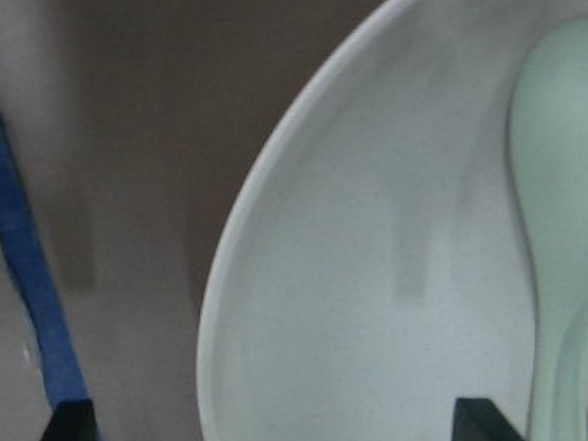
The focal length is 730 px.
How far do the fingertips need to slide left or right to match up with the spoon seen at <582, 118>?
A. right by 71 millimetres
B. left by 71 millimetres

A

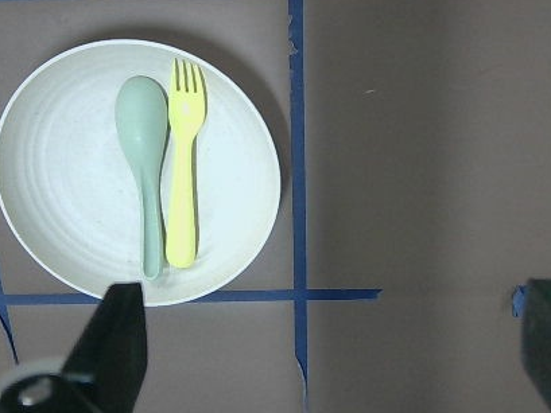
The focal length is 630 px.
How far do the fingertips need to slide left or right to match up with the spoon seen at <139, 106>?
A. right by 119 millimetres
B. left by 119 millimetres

B

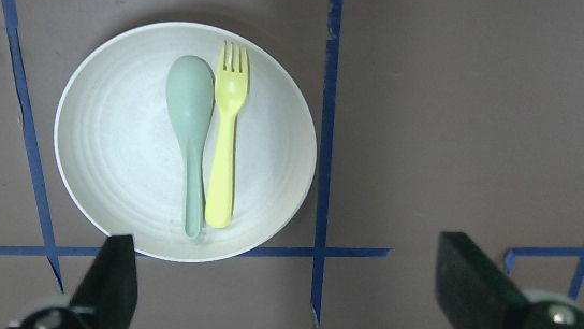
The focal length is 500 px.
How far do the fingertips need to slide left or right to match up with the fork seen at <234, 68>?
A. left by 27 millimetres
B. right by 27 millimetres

A

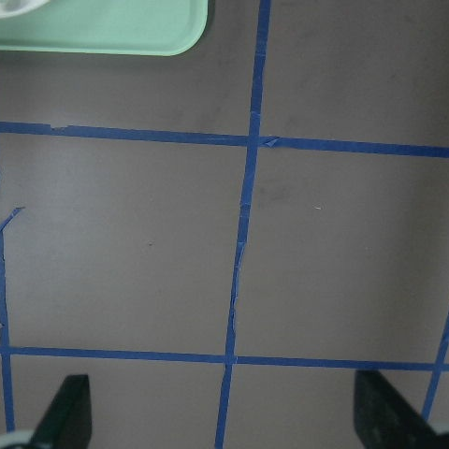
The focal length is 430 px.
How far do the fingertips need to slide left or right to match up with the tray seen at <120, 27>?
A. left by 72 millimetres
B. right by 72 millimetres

A

